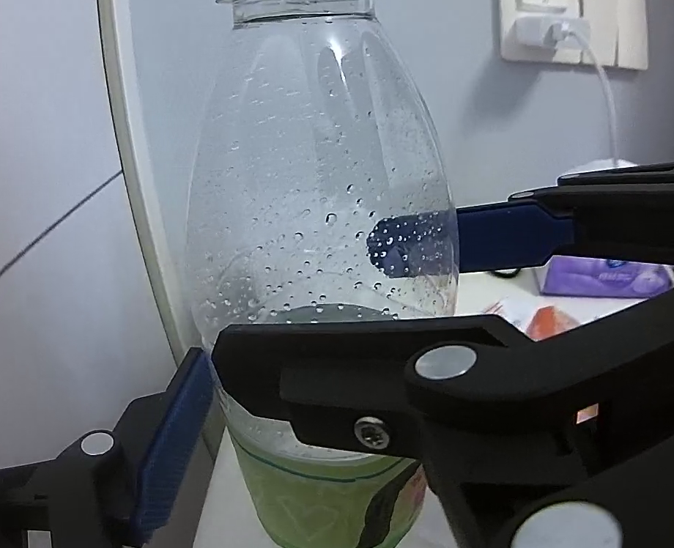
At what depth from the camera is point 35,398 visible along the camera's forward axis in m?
0.258

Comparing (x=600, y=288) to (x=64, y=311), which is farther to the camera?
(x=600, y=288)

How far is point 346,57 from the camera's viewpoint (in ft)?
0.289

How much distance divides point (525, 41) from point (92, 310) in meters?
0.474

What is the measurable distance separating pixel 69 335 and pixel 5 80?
19.4 cm

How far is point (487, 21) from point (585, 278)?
269 millimetres

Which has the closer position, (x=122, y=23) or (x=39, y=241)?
(x=39, y=241)

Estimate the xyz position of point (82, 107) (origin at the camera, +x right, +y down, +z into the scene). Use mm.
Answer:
(-208, -134, 310)

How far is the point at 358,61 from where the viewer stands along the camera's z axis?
0.292 ft

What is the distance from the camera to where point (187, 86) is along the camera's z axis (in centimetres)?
41.6

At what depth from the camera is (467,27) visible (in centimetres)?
38.5

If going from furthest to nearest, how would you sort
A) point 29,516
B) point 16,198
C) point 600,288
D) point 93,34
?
1. point 600,288
2. point 93,34
3. point 16,198
4. point 29,516

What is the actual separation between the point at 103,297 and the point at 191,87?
226 mm

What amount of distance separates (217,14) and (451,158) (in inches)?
11.08

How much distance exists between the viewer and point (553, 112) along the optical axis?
42.1cm

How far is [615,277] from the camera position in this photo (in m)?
0.388

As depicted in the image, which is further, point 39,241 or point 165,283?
point 165,283

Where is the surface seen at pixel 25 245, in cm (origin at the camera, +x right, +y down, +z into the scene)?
(-21.0, -1.6, 25.4)

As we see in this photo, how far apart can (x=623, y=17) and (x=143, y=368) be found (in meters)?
0.631

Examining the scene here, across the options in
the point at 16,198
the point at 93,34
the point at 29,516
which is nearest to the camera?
the point at 29,516

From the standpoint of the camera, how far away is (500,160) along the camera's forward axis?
0.449m

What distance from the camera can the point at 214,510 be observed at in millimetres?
220

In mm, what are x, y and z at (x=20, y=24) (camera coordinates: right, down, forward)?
(-215, -166, 217)
